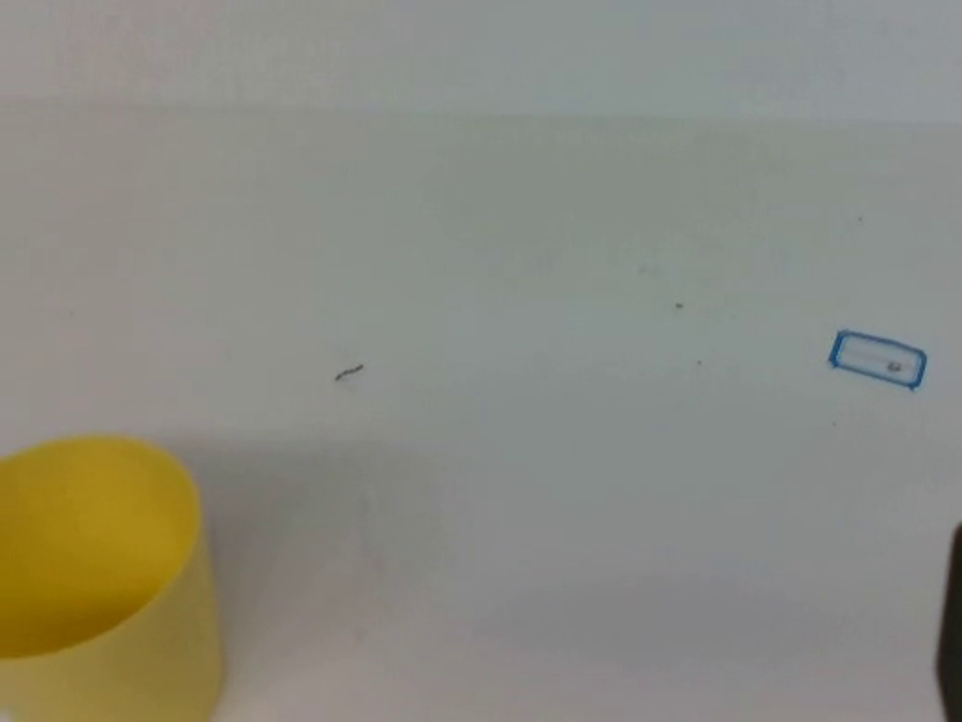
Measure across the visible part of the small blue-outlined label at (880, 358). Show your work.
Real size ≈ 4.0 cm
Opposite edges: (832, 344), (924, 371)
Size in pixels = √((924 - 832)² + (371 - 344)²) = 96 px
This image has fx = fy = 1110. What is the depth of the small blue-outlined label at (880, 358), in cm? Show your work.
Distance = focal length × real size / size in pixels = 1110 × 4.0 / 96 = 46.2 cm
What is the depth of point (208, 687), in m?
0.356
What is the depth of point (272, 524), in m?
0.417
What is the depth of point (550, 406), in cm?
46.4
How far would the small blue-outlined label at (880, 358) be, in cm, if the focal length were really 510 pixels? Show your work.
Distance = focal length × real size / size in pixels = 510 × 4.0 / 96 = 21.2 cm
